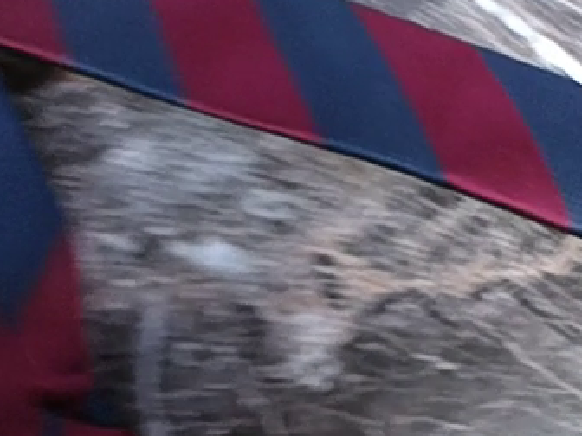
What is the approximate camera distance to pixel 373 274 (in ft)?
0.378

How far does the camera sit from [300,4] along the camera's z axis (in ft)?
0.407

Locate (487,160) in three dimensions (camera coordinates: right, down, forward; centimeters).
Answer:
(4.0, -1.2, 11.6)

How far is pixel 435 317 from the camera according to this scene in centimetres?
11.4

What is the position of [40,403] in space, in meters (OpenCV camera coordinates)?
(-0.050, 0.036, 0.106)

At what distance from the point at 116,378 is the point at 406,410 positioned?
57 mm

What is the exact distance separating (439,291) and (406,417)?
26mm

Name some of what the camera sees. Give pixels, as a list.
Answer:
- tie [279,66]

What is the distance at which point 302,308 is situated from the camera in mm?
114

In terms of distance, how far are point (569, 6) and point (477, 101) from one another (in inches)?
1.62

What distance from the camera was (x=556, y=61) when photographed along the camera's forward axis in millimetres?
125

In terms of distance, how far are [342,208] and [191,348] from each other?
1.59 inches

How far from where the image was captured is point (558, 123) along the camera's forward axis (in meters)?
0.118

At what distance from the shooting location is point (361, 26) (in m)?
0.124

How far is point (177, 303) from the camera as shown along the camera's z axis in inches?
4.47
